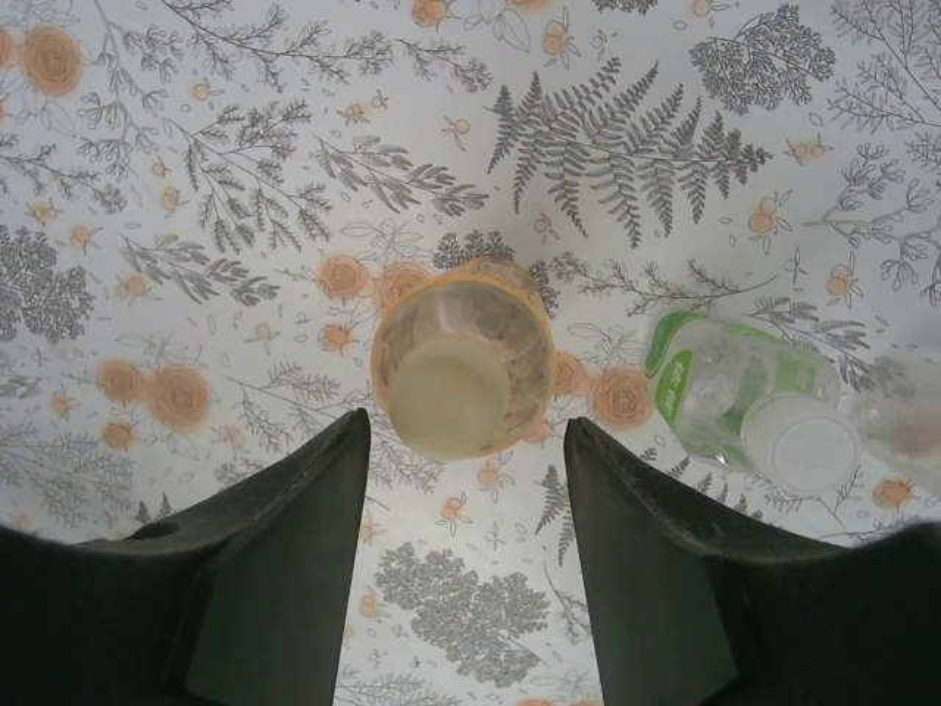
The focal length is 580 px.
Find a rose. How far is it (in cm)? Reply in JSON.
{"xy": [619, 396], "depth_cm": 35.7}
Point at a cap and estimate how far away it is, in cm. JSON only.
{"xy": [799, 440], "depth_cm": 19.3}
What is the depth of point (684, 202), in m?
0.33
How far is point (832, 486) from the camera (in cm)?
19.6
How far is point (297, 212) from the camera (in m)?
0.35
